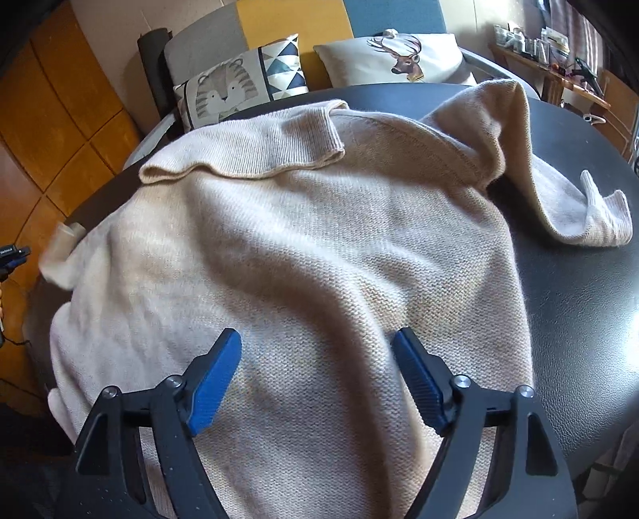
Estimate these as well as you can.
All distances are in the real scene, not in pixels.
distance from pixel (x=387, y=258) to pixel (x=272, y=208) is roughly 9.9 centimeters
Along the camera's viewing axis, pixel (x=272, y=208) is 19.2 centimeters out.
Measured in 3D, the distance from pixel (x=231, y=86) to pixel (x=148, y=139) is 35.2 centimeters.
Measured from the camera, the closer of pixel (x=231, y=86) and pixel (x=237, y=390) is pixel (x=237, y=390).
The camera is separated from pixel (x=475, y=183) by 15.7 centimeters.
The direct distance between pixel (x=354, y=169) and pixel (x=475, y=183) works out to 10.4 centimeters.
